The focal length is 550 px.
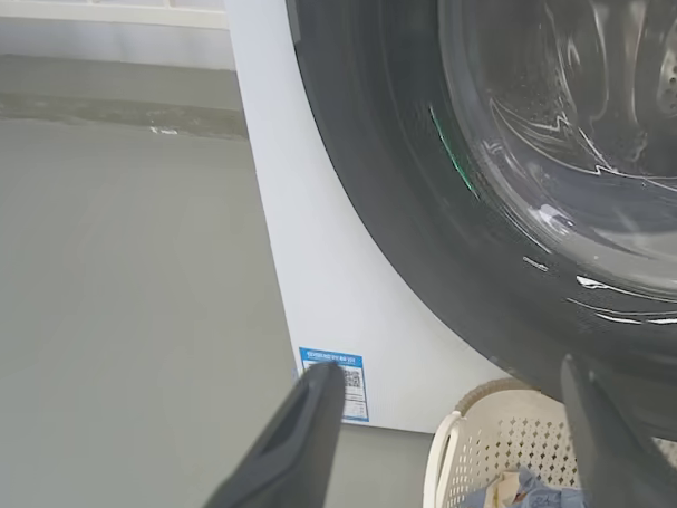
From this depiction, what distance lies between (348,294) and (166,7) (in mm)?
876

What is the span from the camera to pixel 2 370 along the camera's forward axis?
79.0 cm

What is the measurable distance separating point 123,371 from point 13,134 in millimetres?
858

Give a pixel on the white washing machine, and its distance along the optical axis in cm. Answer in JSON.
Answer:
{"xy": [313, 222], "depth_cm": 47.6}

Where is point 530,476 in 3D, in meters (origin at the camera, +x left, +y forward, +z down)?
(-0.189, 0.524, 0.224)

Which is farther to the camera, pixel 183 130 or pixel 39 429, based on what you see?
pixel 183 130

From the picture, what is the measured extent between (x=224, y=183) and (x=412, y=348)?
69.9 centimetres

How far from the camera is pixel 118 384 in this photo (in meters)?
0.746

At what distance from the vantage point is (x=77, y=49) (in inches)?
53.23

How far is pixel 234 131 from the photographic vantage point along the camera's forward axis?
1237 millimetres

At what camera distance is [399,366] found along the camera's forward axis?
55.6 cm

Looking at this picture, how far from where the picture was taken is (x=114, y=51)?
1332 mm

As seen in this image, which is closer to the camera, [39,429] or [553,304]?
[553,304]

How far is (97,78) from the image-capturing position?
133.1 cm

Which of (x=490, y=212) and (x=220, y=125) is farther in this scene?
(x=220, y=125)

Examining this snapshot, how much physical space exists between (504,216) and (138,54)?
1.127m

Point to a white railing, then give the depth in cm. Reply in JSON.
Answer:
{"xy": [17, 1], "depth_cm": 122.4}

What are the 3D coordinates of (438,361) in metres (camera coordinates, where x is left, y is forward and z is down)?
(-0.096, 0.534, 0.105)

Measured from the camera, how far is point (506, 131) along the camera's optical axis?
1.324 feet
